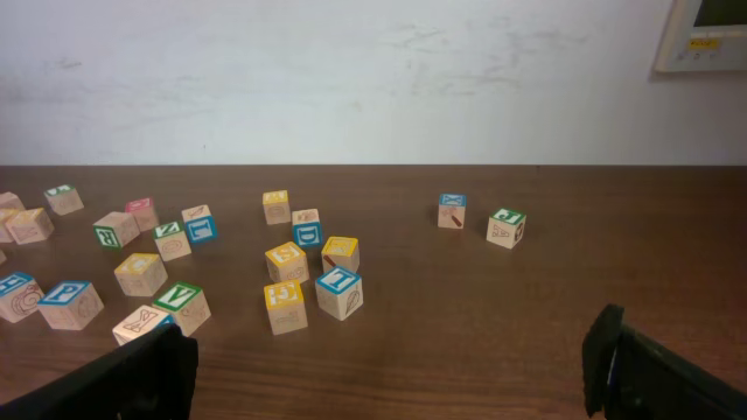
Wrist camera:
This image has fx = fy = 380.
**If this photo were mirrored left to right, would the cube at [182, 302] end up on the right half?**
yes

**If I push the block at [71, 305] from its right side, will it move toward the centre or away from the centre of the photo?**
away from the centre

